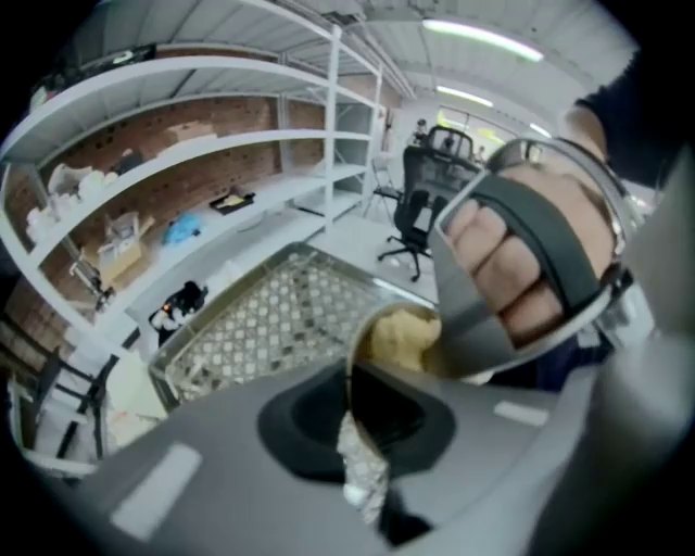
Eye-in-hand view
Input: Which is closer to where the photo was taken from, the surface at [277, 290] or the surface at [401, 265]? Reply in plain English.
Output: That would be the surface at [277, 290].
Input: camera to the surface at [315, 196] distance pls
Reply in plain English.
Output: Close to 183.8 cm.
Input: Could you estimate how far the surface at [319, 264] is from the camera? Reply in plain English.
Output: I'd estimate 51.4 cm.
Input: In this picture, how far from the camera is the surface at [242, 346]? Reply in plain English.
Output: Estimated at 32.1 cm.
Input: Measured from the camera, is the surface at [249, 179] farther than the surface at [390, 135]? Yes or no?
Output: no
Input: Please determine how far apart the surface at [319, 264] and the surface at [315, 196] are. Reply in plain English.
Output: About 166.5 cm, straight-line.
